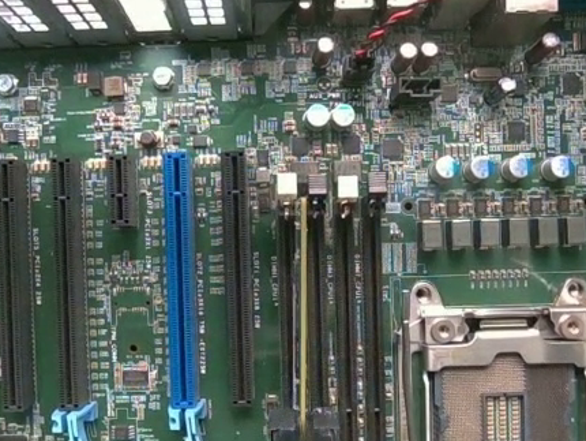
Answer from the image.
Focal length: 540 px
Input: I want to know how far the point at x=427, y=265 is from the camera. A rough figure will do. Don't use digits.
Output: Twenty centimetres.
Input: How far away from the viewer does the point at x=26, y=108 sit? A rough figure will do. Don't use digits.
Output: Twenty centimetres.
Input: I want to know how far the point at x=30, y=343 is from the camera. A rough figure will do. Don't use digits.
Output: Nineteen centimetres.
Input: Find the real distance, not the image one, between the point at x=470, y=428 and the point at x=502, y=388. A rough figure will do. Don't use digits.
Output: Two centimetres.
